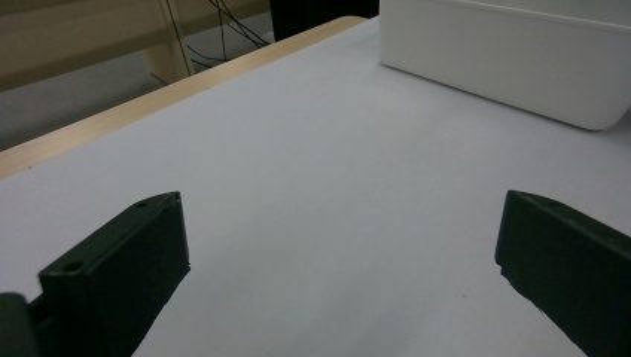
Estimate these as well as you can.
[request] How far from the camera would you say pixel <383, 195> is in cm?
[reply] 26.2 cm
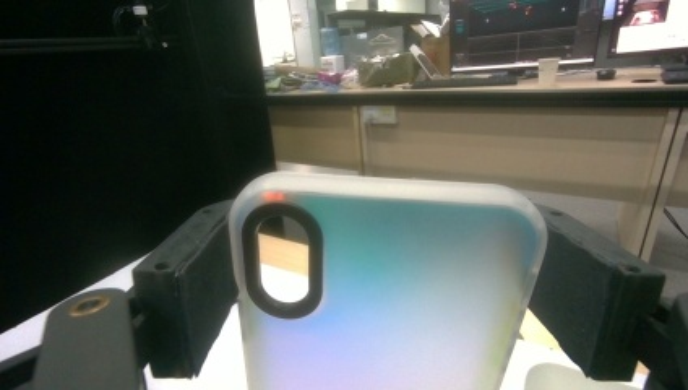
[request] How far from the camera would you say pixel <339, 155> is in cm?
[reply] 189.9 cm
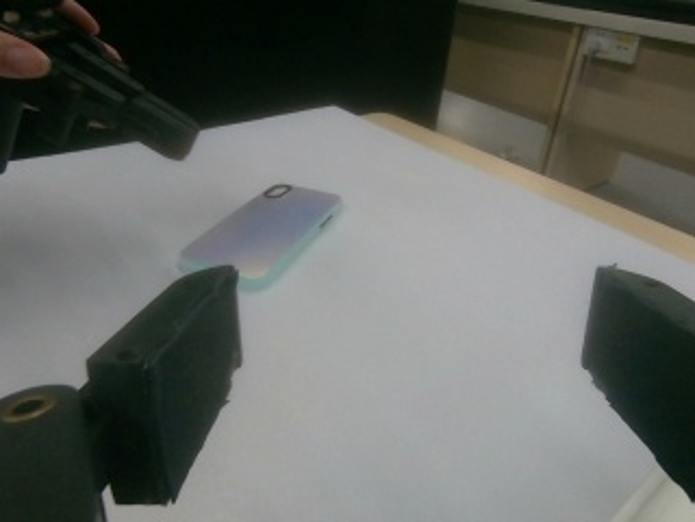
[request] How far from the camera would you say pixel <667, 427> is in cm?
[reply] 7.4 cm
